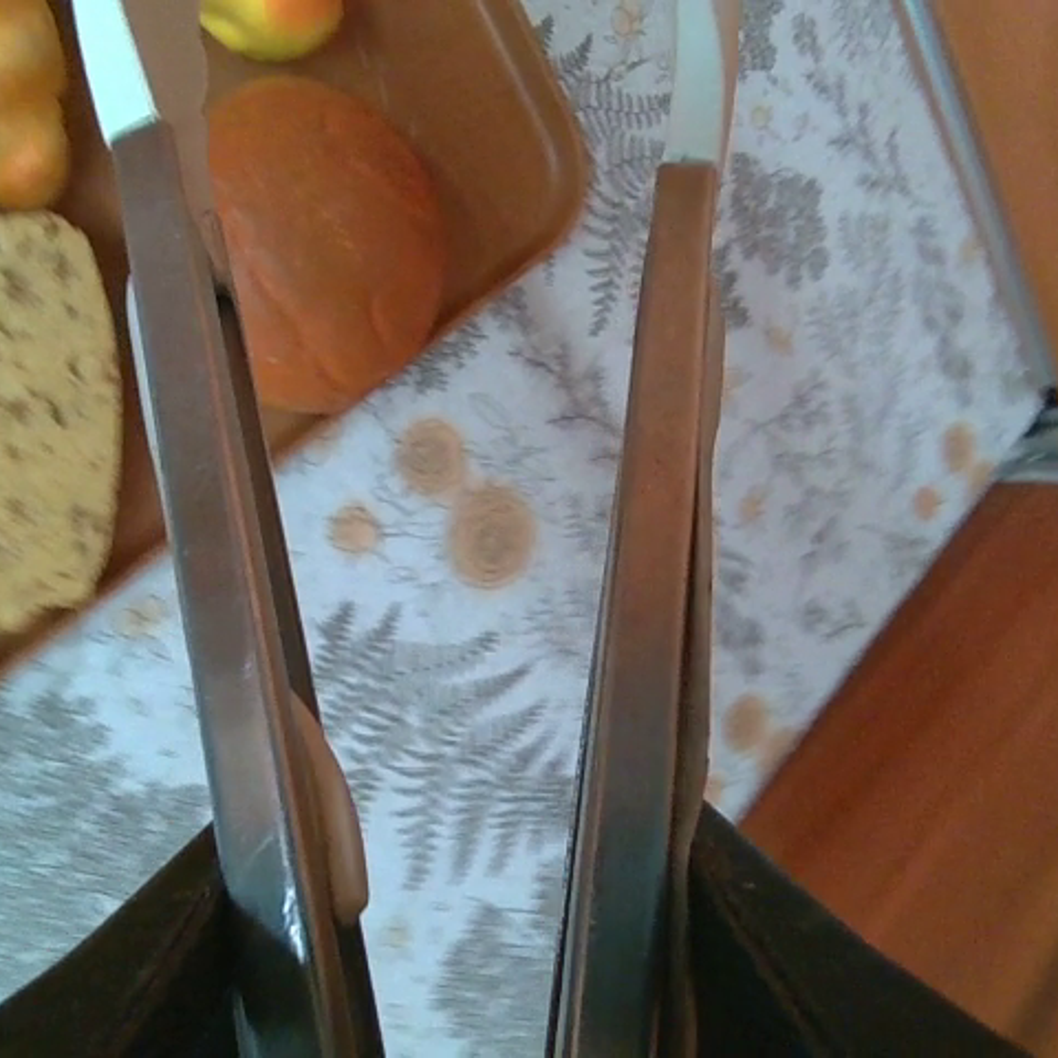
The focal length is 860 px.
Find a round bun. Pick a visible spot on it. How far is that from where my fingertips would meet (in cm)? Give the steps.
Where the fingertips would meet: pixel (459, 824), depth ~ 9.6 cm
Round bun: pixel (329, 203), depth ~ 23.2 cm
Ahead = object depth - fingertip depth = 23.2 - 9.6 = 13.6 cm
Right of the fingertips ~ -3.2 cm
Down from the fingertips ~ -12.2 cm
Total distance = sqrt(ahead**2 + right**2 + down**2) = sqrt(13.6**2 + (-3.2)**2 + (-12.2)**2) = 18.5 cm
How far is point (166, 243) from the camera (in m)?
0.087
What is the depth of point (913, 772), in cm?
43.8
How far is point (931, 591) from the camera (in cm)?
49.5
